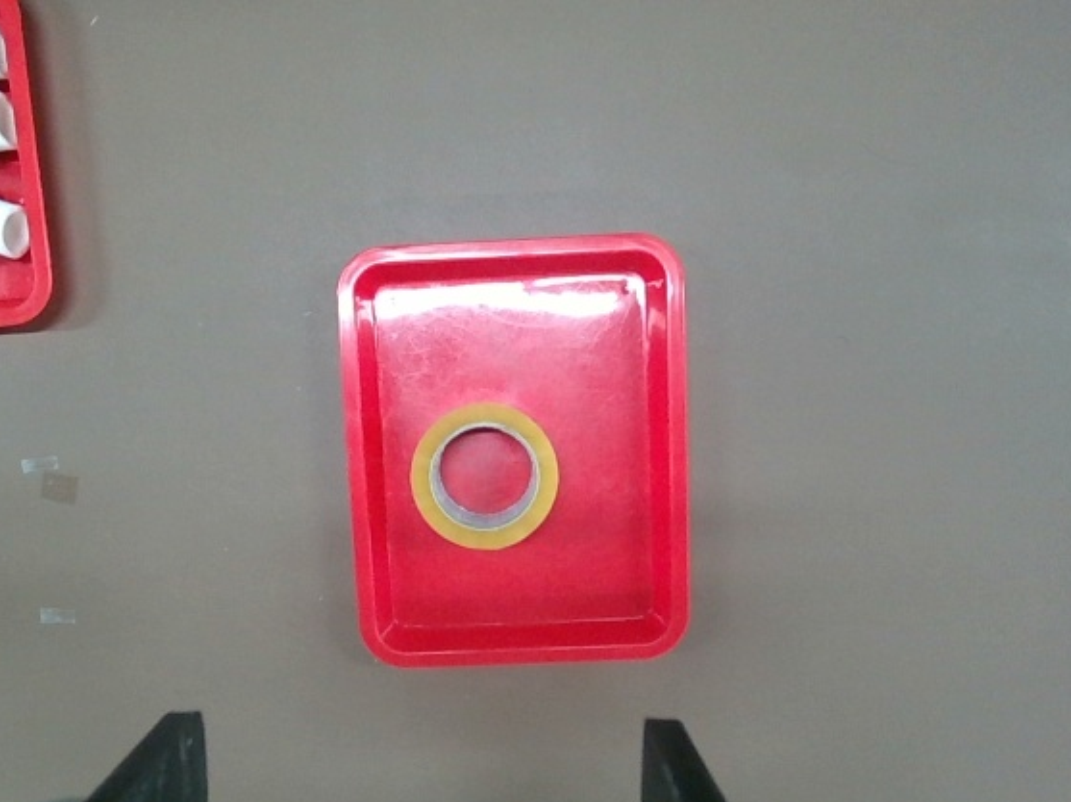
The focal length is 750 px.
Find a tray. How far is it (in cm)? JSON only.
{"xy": [629, 576], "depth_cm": 61.7}
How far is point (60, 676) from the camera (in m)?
0.642
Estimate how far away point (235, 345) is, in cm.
60.3
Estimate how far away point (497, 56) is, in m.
0.569
